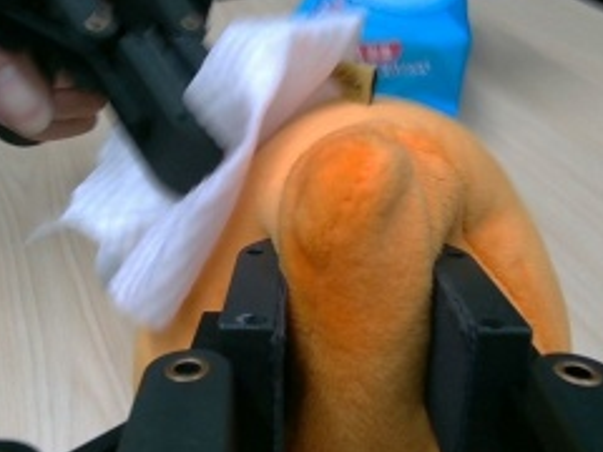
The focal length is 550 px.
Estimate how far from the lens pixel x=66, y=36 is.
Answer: 0.142 m
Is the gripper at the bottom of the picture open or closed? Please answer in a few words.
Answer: Partly open, gripping plush material.
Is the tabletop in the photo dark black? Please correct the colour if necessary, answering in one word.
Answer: Beige
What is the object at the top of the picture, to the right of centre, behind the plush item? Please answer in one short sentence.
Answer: It is a blue package with printed markings.
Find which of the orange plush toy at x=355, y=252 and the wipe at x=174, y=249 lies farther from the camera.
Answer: the wipe
